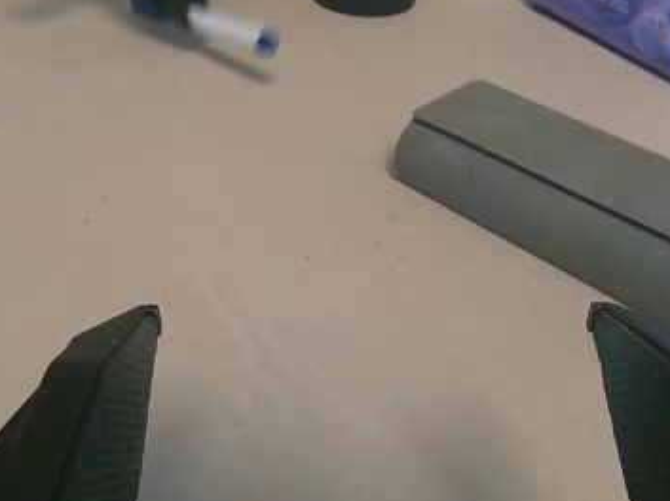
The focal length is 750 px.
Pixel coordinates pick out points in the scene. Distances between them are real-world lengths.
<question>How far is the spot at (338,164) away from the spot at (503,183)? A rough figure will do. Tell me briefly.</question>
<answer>~8cm</answer>
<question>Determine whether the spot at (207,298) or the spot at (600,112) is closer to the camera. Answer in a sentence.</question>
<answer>The spot at (207,298) is nearer the lens.</answer>
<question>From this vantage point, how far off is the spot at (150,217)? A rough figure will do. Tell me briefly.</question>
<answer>Depth: 28cm.</answer>
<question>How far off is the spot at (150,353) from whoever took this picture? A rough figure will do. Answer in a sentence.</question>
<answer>The spot at (150,353) sits about 13cm away.</answer>
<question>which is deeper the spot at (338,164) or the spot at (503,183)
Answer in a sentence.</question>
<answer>The farther one is the spot at (338,164).</answer>
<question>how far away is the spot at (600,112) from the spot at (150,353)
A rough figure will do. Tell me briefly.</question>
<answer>Around 30cm, point to point.</answer>
